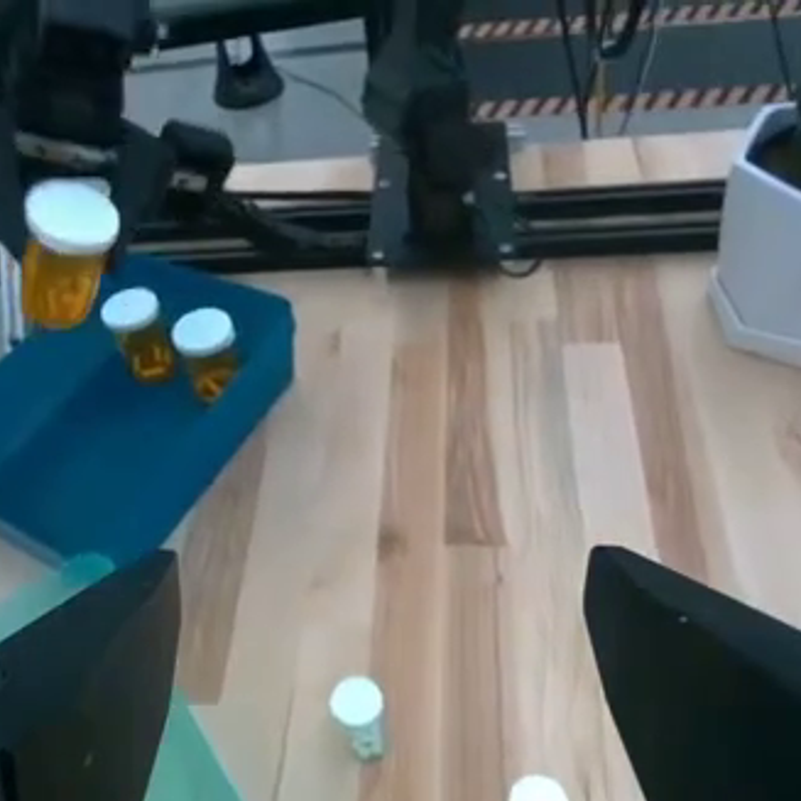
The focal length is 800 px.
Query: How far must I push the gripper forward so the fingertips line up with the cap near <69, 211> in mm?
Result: 312 millimeters
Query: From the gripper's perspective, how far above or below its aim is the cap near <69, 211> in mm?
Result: 25 millimeters up
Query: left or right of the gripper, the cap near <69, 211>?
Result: Left
